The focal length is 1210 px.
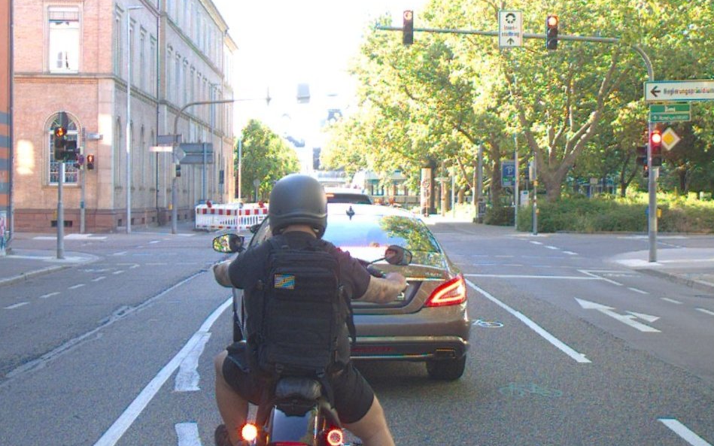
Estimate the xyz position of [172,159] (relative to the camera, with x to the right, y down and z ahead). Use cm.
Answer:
(-964, -318, 6351)

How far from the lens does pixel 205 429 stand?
8.13 meters

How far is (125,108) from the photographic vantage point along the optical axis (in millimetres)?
51102

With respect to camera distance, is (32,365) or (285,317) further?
(32,365)

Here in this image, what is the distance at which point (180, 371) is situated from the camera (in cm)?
1091

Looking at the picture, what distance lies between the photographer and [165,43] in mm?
60484

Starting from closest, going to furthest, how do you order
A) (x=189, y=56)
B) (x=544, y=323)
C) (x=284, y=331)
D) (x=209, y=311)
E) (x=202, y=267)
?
(x=284, y=331)
(x=544, y=323)
(x=209, y=311)
(x=202, y=267)
(x=189, y=56)

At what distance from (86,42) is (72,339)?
1422 inches

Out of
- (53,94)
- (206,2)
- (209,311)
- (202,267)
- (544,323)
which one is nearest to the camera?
(544,323)

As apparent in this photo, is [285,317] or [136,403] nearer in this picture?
[285,317]

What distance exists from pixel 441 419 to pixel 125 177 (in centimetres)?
4398

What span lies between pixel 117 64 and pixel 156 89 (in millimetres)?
9418

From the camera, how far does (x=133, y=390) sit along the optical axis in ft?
32.1

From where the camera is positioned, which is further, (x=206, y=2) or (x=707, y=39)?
(x=206, y=2)

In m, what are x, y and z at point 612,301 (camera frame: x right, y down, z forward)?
(3.93, 1.15, 18.68)

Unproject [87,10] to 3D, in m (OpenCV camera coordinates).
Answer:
(-10.68, -8.05, 47.99)

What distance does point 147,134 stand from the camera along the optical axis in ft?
188

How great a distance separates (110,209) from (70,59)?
922 cm

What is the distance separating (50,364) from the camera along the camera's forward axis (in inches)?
456

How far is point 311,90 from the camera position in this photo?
51853mm

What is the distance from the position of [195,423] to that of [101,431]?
0.62 meters

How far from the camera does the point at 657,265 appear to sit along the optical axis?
2872 centimetres

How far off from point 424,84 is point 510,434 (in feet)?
210
